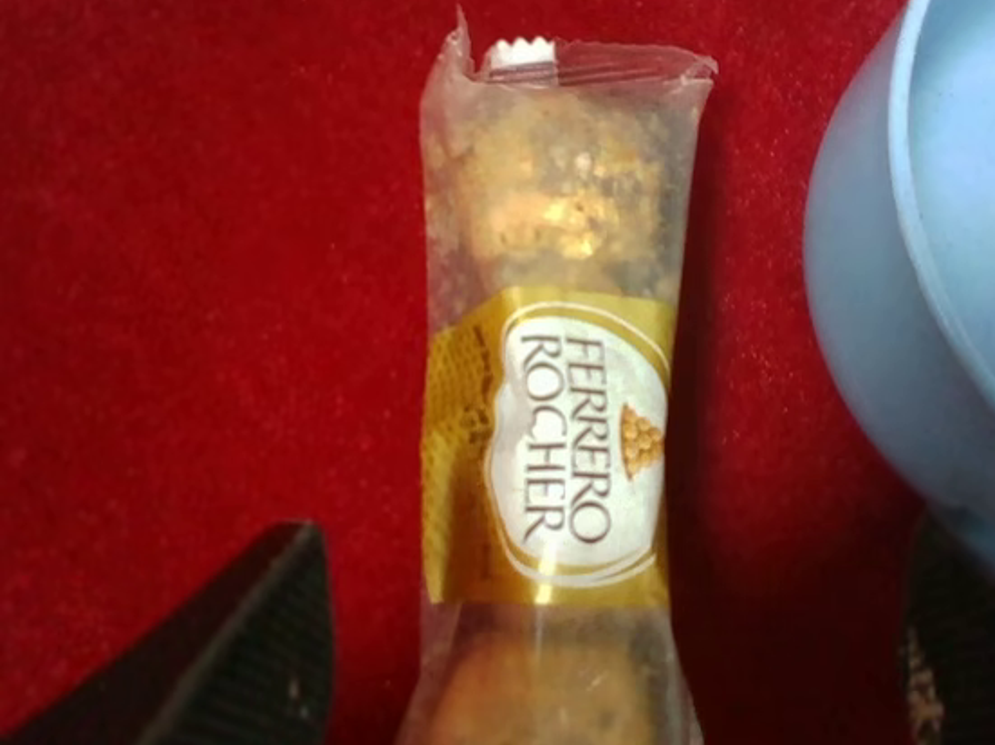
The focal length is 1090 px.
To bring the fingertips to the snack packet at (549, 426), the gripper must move 0.8 centimetres to the left, 0.6 centimetres up and 2.6 centimetres forward.
